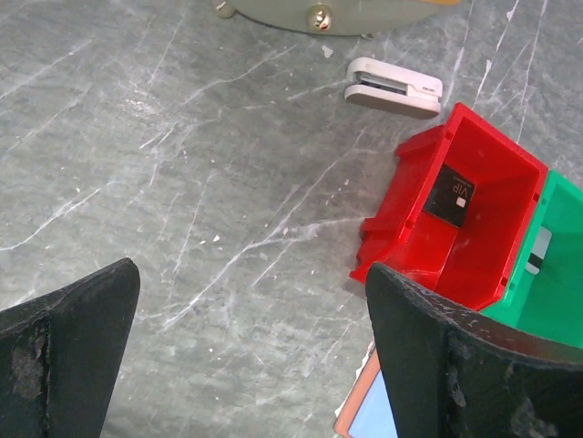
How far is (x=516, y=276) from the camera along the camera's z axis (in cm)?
37.2

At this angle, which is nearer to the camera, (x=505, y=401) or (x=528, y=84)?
(x=505, y=401)

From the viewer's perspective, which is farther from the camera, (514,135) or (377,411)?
(514,135)

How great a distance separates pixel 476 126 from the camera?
1.202 ft

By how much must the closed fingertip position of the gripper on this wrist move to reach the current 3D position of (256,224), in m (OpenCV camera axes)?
(-0.018, -0.014, 0.226)

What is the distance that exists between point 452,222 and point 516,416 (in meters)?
0.404

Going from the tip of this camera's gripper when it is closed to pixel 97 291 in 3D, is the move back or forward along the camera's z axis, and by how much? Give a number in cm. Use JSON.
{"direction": "back", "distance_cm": 3.9}

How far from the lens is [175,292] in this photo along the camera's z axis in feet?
1.140

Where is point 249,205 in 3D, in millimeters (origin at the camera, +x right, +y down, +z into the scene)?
(-41, -12, 374)

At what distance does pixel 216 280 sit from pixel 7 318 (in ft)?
0.912

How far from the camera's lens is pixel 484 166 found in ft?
1.380

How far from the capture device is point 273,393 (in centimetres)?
37.2

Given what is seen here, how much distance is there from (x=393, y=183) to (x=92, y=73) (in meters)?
0.305

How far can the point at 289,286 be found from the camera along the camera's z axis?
382 mm

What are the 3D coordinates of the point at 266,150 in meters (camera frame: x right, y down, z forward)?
(-0.025, -0.067, 0.382)

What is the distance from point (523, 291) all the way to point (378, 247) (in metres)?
0.228

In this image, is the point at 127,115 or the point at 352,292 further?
the point at 352,292

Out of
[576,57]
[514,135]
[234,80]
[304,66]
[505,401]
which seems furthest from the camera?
[576,57]

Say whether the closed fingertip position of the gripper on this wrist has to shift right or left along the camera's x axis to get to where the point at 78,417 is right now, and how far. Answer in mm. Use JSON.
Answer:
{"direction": "left", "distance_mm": 40}

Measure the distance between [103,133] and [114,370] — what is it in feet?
0.874

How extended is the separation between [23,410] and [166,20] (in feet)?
1.192

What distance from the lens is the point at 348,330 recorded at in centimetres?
40.1

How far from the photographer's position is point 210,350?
355 mm

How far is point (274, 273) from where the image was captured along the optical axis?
37.8 centimetres

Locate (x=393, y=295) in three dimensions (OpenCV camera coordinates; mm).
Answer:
(31, 23, 120)

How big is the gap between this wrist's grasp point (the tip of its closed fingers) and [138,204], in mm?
229

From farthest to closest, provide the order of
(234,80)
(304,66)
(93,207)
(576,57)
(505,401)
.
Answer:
(576,57), (304,66), (234,80), (93,207), (505,401)
